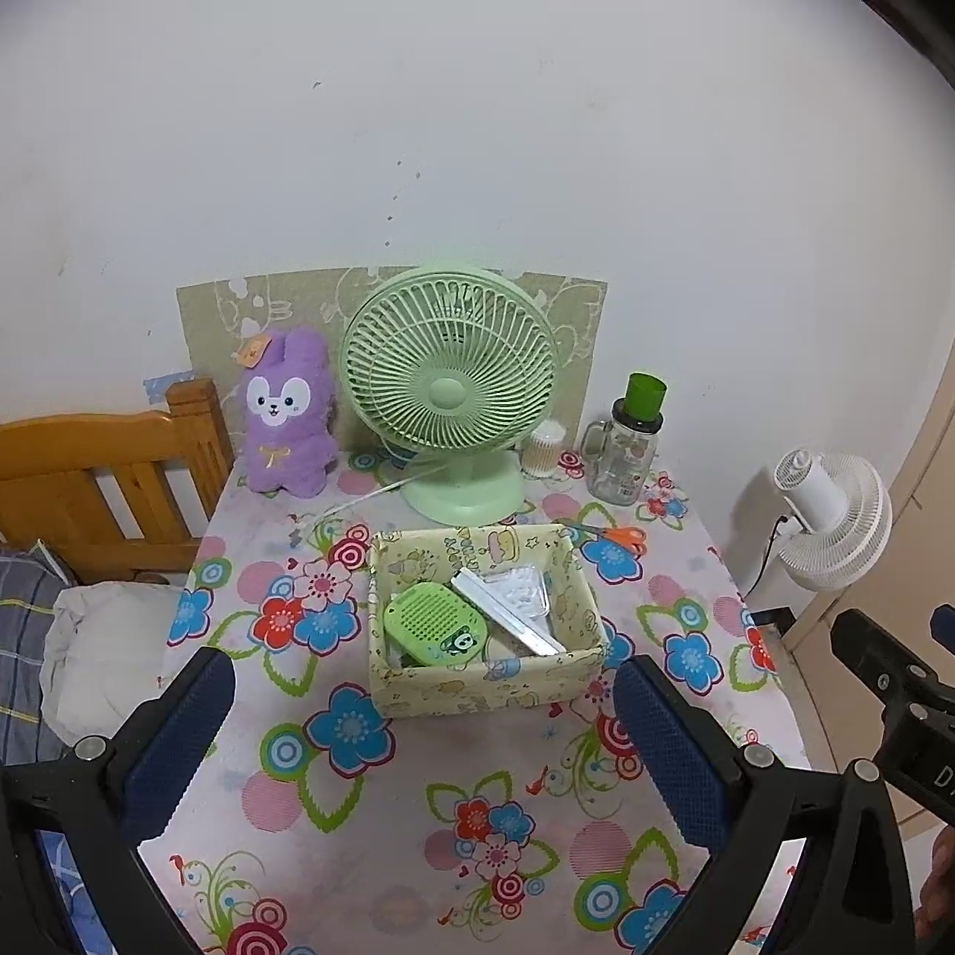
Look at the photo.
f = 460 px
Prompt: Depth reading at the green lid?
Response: 0.506 metres

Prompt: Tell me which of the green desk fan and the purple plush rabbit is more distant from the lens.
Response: the purple plush rabbit

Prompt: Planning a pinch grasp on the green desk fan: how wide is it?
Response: 0.216 metres

